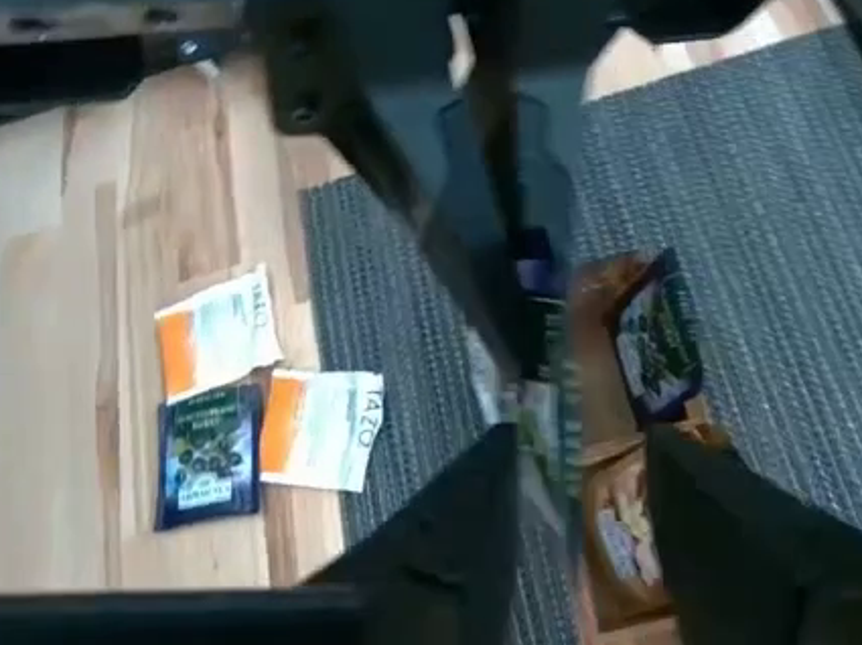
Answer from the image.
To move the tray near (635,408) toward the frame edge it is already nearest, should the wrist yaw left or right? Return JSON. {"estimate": "left"}
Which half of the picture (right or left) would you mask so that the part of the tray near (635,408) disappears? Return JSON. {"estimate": "right"}
